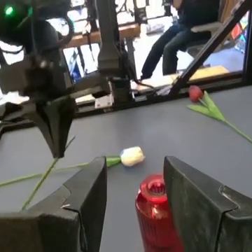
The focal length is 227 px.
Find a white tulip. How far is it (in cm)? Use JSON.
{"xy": [131, 157], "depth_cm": 43.7}
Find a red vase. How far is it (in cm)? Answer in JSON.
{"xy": [153, 203], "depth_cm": 22.2}
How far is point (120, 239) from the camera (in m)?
0.328
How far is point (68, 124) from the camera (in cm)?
33.7
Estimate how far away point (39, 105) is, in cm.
31.7
